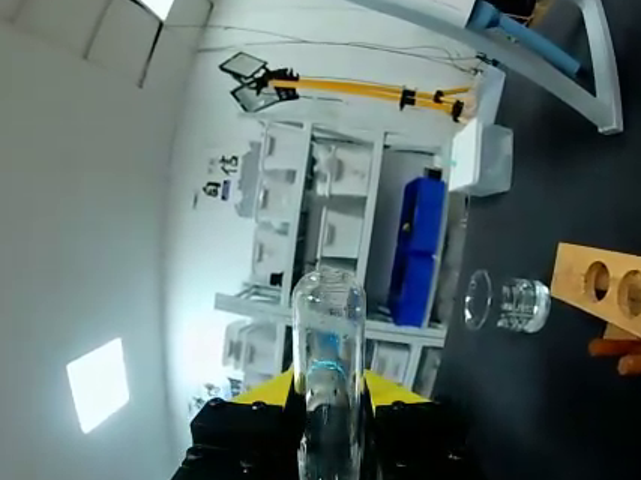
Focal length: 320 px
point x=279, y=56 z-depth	2.25 meters.
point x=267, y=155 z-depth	1.83 meters.
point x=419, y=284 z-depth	1.69 meters.
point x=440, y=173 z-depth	1.78 meters.
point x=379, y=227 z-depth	2.31 meters.
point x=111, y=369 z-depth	1.87 meters.
